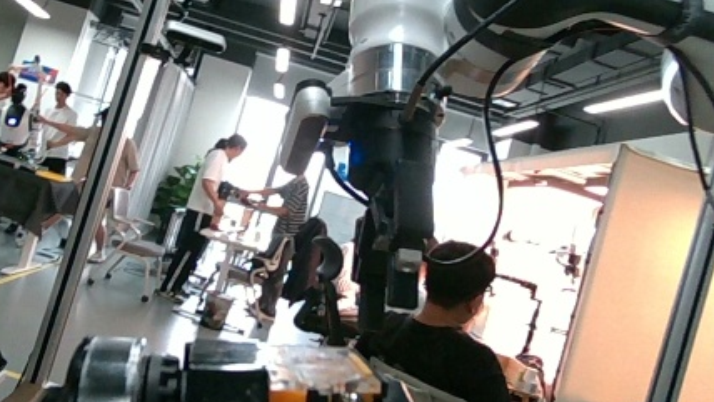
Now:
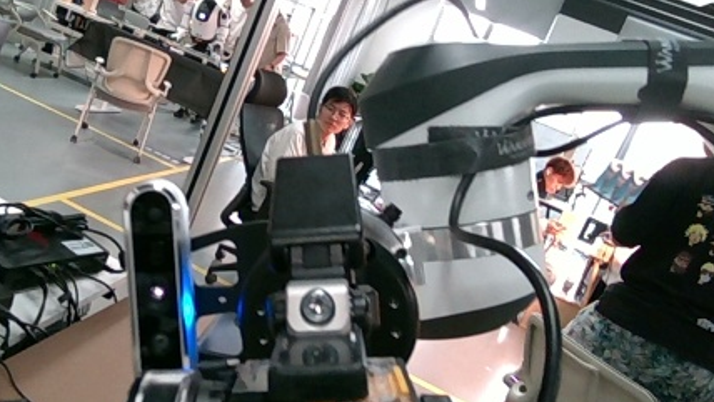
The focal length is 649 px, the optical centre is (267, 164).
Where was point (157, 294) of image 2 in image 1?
moved
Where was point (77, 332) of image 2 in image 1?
out of view
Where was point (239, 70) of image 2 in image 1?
[108, 151]
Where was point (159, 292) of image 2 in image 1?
moved
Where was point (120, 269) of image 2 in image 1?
out of view
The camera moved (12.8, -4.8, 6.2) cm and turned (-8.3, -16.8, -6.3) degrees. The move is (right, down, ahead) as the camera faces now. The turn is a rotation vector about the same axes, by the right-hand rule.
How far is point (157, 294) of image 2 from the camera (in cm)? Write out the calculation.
In image 1: it moved, so can't triangulate
Depth ≈ 21.2 cm
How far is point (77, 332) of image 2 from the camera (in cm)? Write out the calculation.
In image 1: out of view, so can't triangulate
Depth ≈ 107.0 cm
